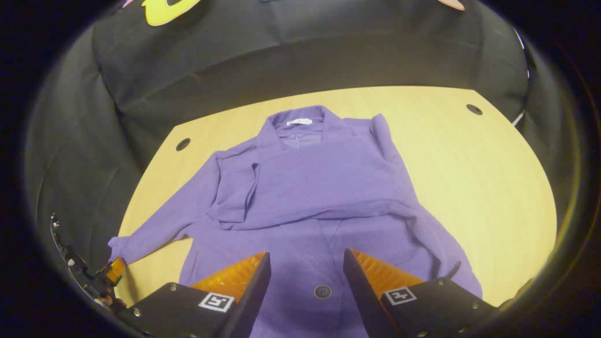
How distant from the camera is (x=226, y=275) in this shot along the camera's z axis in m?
0.095

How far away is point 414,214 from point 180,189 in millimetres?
422

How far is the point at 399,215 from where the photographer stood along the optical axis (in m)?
0.208

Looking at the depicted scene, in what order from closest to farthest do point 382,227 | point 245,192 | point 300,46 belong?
point 382,227
point 245,192
point 300,46

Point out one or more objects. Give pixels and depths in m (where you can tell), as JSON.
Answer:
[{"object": "purple knit cardigan", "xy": [306, 189], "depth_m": 0.257}, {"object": "tabletop", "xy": [480, 189]}]

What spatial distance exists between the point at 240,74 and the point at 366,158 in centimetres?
42.0

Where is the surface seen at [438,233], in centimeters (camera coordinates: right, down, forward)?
(17.0, 9.0, 16.8)

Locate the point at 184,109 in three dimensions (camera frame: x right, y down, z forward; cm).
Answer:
(-41.1, -23.9, 52.8)

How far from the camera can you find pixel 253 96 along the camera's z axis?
0.495 metres

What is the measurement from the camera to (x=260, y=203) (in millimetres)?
266

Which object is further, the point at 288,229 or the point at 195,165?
the point at 195,165

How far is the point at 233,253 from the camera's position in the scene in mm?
218

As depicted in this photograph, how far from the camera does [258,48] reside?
1.210ft

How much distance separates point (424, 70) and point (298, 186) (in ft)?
1.685

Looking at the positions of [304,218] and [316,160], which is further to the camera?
[316,160]

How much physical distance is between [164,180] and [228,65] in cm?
38.5

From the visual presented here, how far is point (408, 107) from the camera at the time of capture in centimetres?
36.6

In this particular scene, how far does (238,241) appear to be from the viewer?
23.1 centimetres
